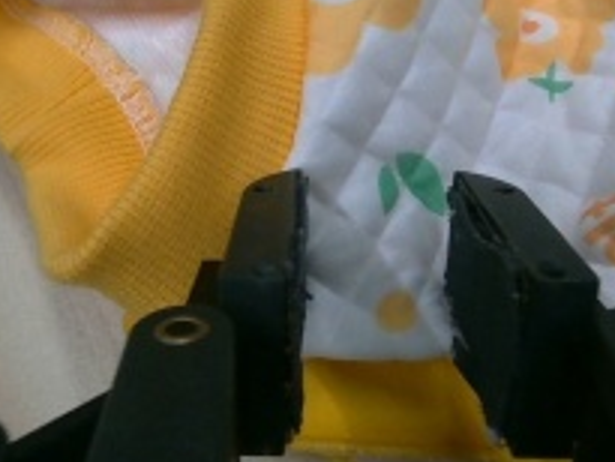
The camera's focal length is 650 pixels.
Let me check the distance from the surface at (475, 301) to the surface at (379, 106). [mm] 31 mm
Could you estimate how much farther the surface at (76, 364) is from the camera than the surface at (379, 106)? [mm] 35 mm
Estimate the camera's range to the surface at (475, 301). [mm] 80 mm
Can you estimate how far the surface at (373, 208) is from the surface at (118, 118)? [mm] 46 mm
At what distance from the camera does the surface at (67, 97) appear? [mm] 110 mm
